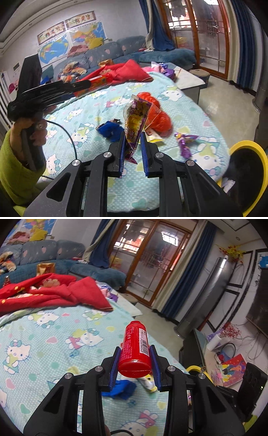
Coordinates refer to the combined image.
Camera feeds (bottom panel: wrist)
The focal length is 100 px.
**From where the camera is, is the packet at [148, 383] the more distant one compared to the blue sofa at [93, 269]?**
No.

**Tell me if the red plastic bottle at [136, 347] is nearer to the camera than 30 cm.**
Yes.

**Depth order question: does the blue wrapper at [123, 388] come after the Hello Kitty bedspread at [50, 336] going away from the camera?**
No.

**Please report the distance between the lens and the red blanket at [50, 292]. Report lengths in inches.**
11.9 in.

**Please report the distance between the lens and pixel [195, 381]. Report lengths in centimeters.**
6.1 cm.

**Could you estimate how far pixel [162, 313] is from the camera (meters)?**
2.223 m.

